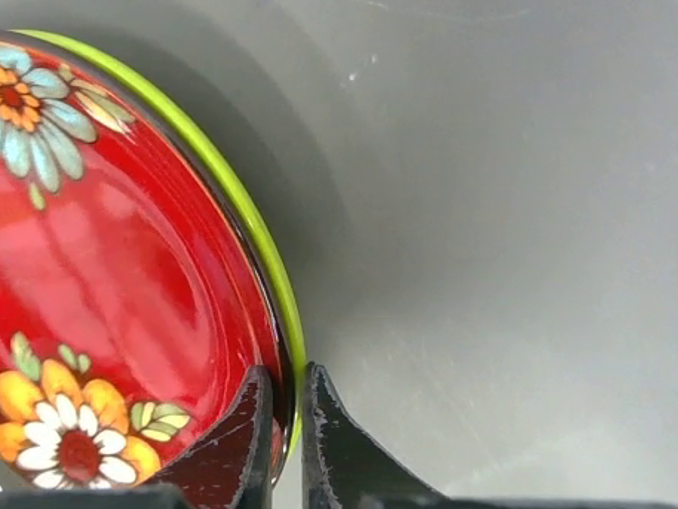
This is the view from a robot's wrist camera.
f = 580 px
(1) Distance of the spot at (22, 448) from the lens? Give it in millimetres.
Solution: 196mm
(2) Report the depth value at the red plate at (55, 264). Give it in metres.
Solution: 0.177m
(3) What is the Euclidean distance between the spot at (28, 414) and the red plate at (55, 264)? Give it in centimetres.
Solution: 5.9cm
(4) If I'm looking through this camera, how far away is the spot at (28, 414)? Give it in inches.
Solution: 7.6in
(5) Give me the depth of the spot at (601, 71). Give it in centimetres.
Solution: 12.3cm
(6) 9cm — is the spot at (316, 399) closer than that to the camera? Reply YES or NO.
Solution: NO
